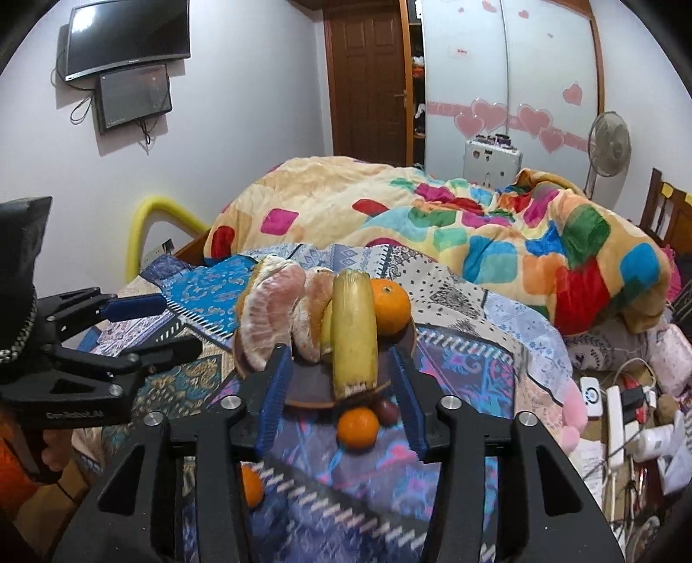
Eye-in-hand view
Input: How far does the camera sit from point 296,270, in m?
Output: Approximately 0.253 m.
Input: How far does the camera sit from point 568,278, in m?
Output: Approximately 0.398 m.
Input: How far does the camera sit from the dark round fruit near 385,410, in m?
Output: Approximately 0.206 m.
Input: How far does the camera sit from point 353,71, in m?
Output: Approximately 2.001 m.
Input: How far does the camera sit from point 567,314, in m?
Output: Approximately 0.371 m.
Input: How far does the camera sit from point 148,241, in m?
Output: Approximately 1.100 m.
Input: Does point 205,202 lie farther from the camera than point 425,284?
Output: Yes.
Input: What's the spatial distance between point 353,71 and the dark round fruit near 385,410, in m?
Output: Approximately 2.865 m.
